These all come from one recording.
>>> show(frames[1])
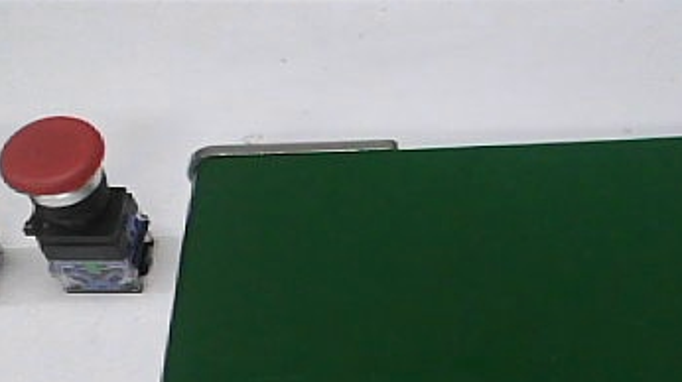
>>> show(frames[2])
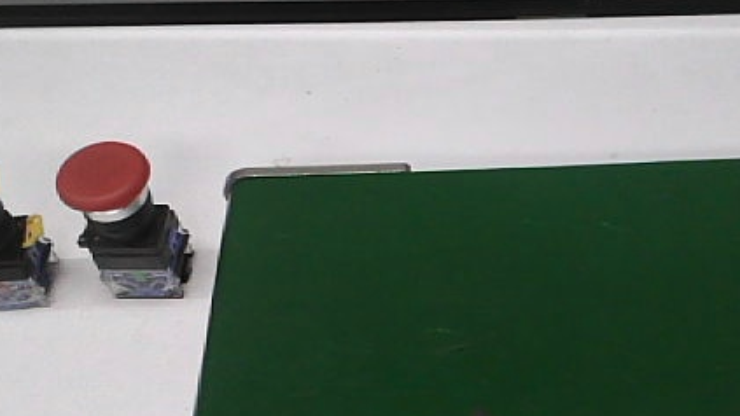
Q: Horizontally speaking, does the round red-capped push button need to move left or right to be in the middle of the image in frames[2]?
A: right
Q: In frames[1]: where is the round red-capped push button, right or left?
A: left
